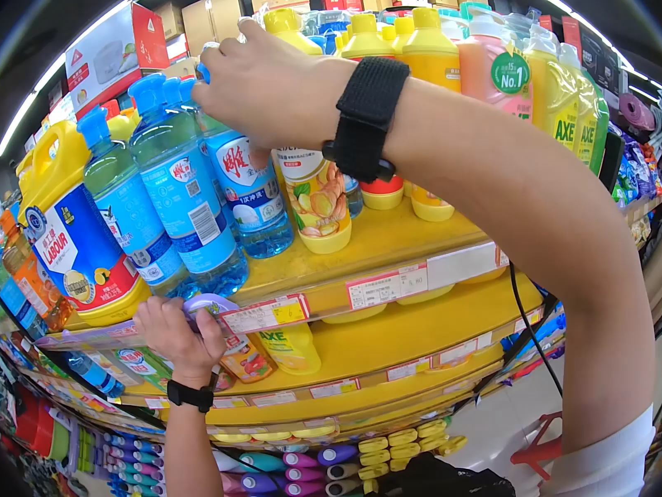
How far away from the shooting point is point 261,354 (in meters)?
0.408

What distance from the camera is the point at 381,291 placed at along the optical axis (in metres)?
0.256

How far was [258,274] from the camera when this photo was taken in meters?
0.269

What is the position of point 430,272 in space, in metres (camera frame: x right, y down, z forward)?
(0.105, 0.025, 0.255)

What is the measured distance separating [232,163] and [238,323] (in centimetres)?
16.4

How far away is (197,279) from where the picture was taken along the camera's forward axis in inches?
10.23

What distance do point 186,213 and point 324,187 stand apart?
4.90 inches

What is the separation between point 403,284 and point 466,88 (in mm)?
223

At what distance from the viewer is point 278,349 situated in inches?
14.88

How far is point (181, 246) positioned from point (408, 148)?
0.672 feet

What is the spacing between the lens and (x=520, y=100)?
0.176 meters

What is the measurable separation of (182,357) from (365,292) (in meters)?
0.213

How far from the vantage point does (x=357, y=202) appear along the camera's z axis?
1.044ft

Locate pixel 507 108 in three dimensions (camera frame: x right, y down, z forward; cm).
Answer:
(17.6, -14.5, 18.1)

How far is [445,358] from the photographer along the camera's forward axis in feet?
1.412

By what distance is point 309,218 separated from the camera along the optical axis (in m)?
0.244

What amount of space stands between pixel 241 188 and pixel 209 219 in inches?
1.84

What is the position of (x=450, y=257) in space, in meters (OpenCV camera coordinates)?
(0.126, 0.009, 0.249)
